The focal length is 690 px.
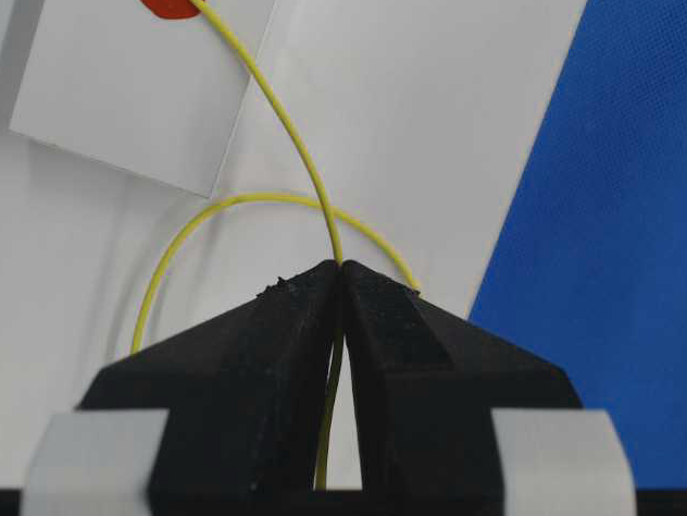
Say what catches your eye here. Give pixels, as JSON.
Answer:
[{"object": "solder", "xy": [279, 117]}]

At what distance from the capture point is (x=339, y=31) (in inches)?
8.30

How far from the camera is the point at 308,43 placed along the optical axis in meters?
0.210

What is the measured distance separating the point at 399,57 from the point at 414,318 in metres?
0.124

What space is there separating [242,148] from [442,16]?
75 millimetres

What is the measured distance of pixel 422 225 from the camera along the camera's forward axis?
0.741 ft

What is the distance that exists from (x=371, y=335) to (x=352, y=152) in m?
0.120

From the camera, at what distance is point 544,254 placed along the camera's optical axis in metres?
0.235

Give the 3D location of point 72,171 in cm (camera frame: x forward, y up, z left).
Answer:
(19.8, 2.5, 7.8)

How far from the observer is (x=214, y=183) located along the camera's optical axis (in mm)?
186

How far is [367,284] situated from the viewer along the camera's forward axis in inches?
5.41

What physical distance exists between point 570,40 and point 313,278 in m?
0.137

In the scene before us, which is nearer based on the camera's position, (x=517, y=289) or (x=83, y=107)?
(x=83, y=107)

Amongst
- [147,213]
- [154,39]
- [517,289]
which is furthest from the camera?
[517,289]

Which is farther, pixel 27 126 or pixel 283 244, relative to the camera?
pixel 283 244

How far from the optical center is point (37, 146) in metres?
0.195

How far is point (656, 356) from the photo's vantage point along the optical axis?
247 millimetres

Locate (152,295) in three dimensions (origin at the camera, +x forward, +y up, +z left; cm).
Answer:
(20.4, -1.1, 5.6)
